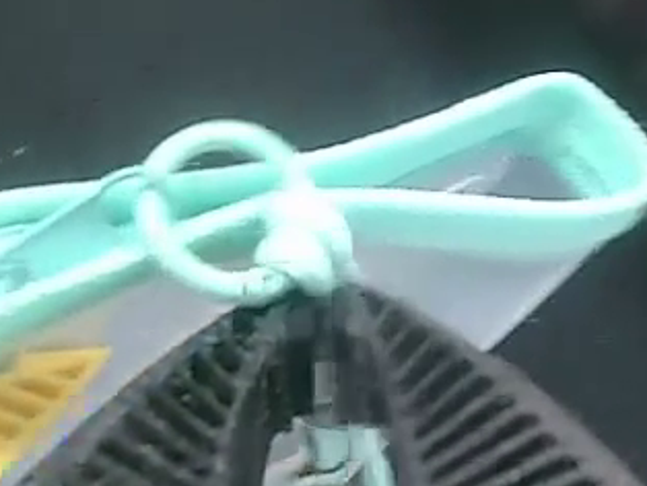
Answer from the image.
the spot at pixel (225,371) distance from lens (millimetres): 115
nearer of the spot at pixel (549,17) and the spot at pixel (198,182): spot at pixel (198,182)
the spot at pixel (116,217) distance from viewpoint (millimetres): 136
